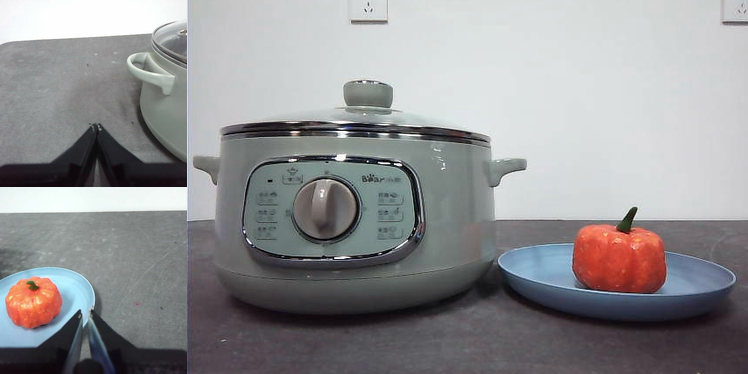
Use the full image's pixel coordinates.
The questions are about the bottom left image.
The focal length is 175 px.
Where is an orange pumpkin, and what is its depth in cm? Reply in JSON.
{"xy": [33, 302], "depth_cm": 23.6}
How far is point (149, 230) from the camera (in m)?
0.529
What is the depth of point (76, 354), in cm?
9.3
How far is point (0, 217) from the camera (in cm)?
76.5
